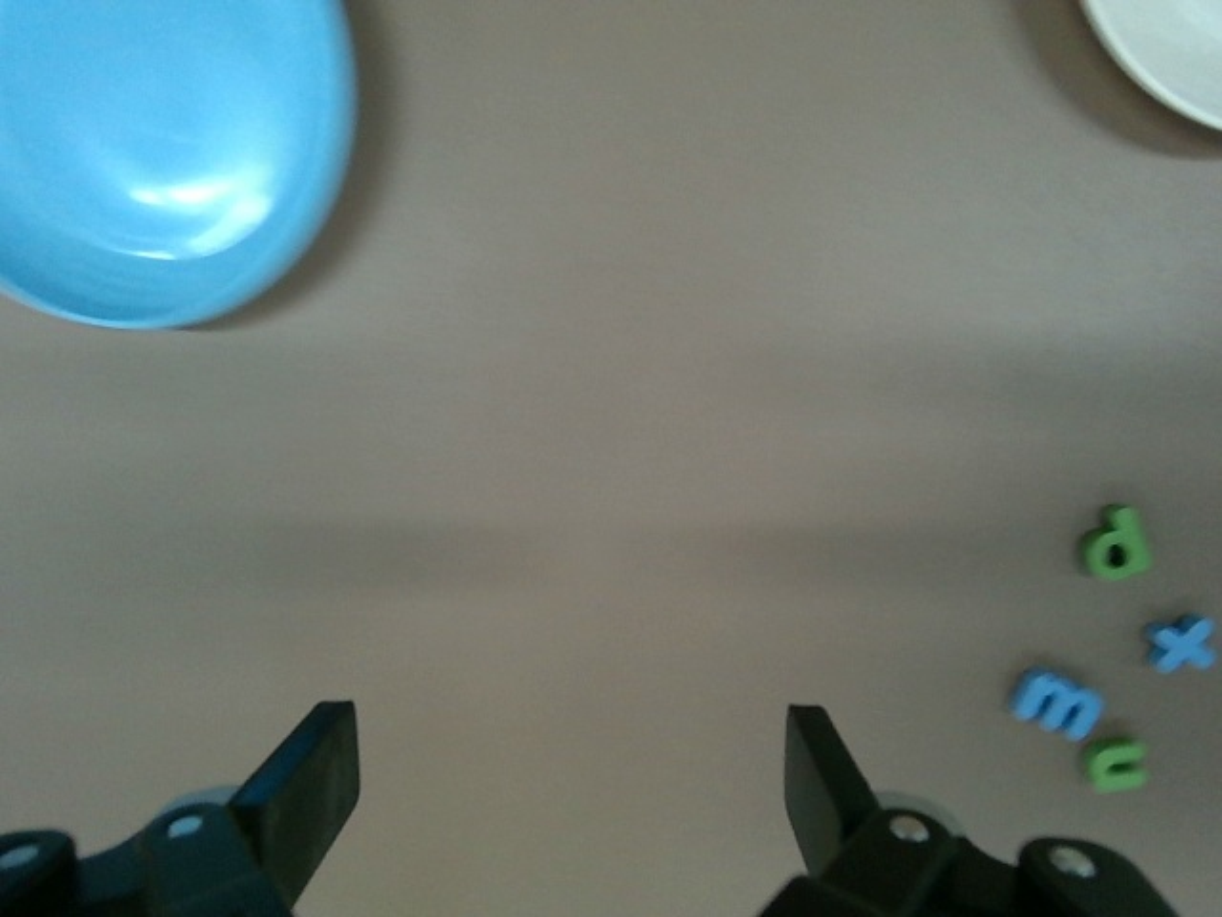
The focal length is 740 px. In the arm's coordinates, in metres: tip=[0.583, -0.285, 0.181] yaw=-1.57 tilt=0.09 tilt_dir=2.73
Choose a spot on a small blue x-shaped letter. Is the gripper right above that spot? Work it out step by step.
Small blue x-shaped letter: at (1177, 640)
Spot straight below the gripper: (609, 531)
Error right in the image ≈ 0.263 m
Error up in the image ≈ -0.054 m
Image right, in the arm's axes = (cos(yaw), sin(yaw)) = (cos(-1.57), sin(-1.57)) = (0.001, -1.000)
Image up, in the arm's axes = (-sin(yaw), cos(yaw)) = (1.000, 0.001)
Move = error right × image right + error up × image up = 0.263 × (0.001, -1.000) + (-0.054) × (1.000, 0.001) = (-0.054, -0.263) m
Goal = tip + move = (0.583, -0.285) + (-0.054, -0.263) = (0.529, -0.548) m
Length of the move = √((-0.054)² + (-0.263)²) = 0.268 m
Lined up (within 0.02 m)? 0.268 ≥ 0.02, so no
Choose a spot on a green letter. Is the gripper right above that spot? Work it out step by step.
Green letter: at (1114, 549)
Spot straight below the gripper: (609, 531)
Error right in the image ≈ 0.233 m
Error up in the image ≈ -0.011 m
Image right, in the arm's axes = (cos(yaw), sin(yaw)) = (cos(-1.57), sin(-1.57)) = (0.001, -1.000)
Image up, in the arm's axes = (-sin(yaw), cos(yaw)) = (1.000, 0.001)
Move = error right × image right + error up × image up = 0.233 × (0.001, -1.000) + (-0.011) × (1.000, 0.001) = (-0.011, -0.233) m
Goal = tip + move = (0.583, -0.285) + (-0.011, -0.233) = (0.572, -0.518) m
Length of the move = √((-0.011)² + (-0.233)²) = 0.233 m
Lined up (within 0.02 m)? 0.233 ≥ 0.02, so no
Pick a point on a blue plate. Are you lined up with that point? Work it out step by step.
Blue plate: at (176, 132)
Spot straight below the gripper: (609, 531)
Error right in the image ≈ -0.182 m
Error up in the image ≈ 0.180 m
Image right, in the arm's axes = (cos(yaw), sin(yaw)) = (cos(-1.57), sin(-1.57)) = (0.001, -1.000)
Image up, in the arm's axes = (-sin(yaw), cos(yaw)) = (1.000, 0.001)
Move = error right × image right + error up × image up = -0.182 × (0.001, -1.000) + 0.180 × (1.000, 0.001) = (0.180, 0.182) m
Goal = tip + move = (0.583, -0.285) + (0.180, 0.182) = (0.763, -0.103) m
Length of the move = √(0.180² + 0.182²) = 0.256 m
Lined up (within 0.02 m)? 0.256 ≥ 0.02, so no
